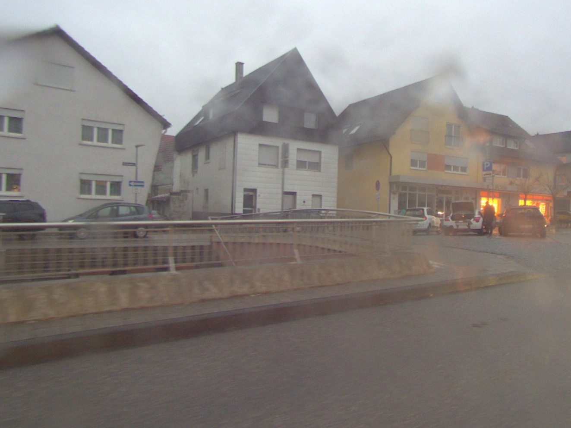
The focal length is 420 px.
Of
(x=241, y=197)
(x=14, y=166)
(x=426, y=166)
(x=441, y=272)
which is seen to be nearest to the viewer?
(x=441, y=272)

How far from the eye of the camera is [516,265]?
868cm

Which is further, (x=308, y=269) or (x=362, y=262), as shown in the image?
(x=362, y=262)

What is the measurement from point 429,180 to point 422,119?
5242mm

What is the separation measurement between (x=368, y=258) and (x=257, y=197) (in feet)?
74.4

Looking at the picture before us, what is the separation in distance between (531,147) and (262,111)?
30.6 metres

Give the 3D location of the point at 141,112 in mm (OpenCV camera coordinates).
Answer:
(-8265, -5624, 24436)

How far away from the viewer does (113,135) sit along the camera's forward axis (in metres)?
23.9

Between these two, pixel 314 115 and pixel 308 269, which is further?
pixel 314 115

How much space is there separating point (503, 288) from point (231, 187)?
2314cm

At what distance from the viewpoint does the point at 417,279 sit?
726 centimetres

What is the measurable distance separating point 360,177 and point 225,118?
43.8ft

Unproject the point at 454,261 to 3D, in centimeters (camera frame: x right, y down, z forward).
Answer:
(357, 97, 893)

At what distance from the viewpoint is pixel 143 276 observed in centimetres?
1361

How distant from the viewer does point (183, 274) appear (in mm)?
14265

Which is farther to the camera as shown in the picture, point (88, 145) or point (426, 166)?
point (426, 166)

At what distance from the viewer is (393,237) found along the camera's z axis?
849 cm

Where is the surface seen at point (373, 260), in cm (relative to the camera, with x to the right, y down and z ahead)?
(156, 78, 748)

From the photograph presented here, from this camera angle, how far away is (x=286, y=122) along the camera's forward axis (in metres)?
30.3

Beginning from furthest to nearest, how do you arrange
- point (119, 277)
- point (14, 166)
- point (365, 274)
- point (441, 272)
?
1. point (14, 166)
2. point (119, 277)
3. point (441, 272)
4. point (365, 274)

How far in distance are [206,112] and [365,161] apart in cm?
1385

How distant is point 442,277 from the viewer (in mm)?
7378

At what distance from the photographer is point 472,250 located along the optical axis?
37.1 ft
